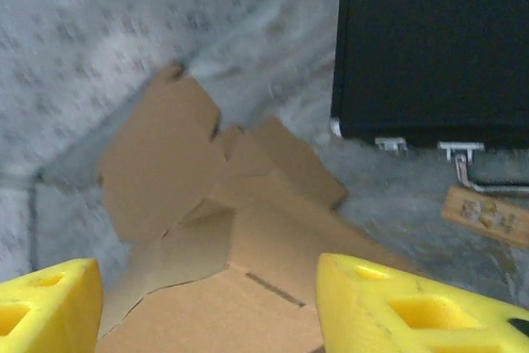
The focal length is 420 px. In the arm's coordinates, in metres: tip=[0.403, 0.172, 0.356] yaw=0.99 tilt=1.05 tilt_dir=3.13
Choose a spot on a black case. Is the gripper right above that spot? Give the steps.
Black case: pixel (441, 48)
Where the gripper would land: (507, 276)
Offset right in the image ≈ 0.008 m (measured in the arm's xy plane; from this camera angle, the point appears left of the landing spot)
Offset up in the image ≈ 0.169 m
Image right, in the arm's axes = (cos(yaw), sin(yaw)) = (cos(0.99), sin(0.99)) = (0.549, 0.836)
Image up, in the arm's axes = (-sin(yaw), cos(yaw)) = (-0.836, 0.549)
Move = offset right × image right + offset up × image up = 0.008 × (0.549, 0.836) + 0.169 × (-0.836, 0.549) = (-0.137, 0.099) m
Goal = tip + move = (0.403, 0.172) + (-0.137, 0.099) = (0.266, 0.271) m
Length of the move = √((-0.137)² + 0.099²) = 0.169 m
Lined up (within 0.02 m)? 0.169 ≥ 0.02, so no
